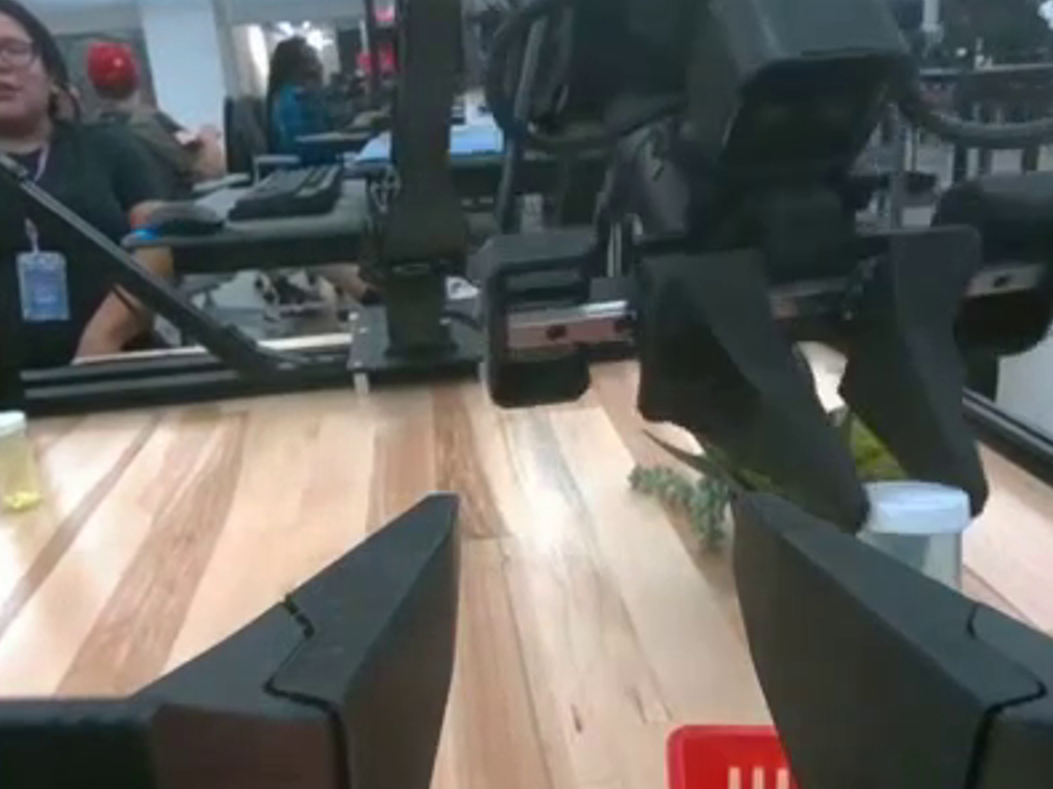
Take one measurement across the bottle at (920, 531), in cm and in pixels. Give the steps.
Physical size ≈ 2.2 cm
Edges: (867, 524), (962, 538)
Apparent size = √((962 - 867)² + (538 - 524)²) = 96 px
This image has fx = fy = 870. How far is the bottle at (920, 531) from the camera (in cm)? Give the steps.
Distance from the camera = focal length · physical size / apparent size = 870 · 2.2 / 96 = 19.9 cm
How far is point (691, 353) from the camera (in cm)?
24.0
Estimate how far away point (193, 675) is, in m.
0.062
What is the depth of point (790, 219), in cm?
25.1
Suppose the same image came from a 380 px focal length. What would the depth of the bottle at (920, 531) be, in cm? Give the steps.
Distance from the camera = focal length · physical size / apparent size = 380 · 2.2 / 96 = 8.7 cm
